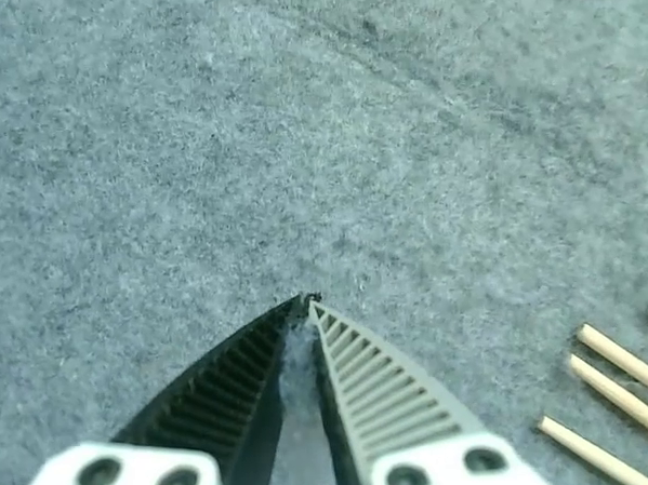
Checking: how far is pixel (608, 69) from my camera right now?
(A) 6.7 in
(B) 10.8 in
(A)

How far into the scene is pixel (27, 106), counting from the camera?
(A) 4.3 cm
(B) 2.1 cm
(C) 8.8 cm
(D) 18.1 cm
(D)

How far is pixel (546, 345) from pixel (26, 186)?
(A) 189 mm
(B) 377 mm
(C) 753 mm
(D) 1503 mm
(A)

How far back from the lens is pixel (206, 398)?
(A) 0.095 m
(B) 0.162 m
(A)

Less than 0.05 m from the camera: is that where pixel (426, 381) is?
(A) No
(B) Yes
(A)

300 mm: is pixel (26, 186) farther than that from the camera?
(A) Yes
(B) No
(B)

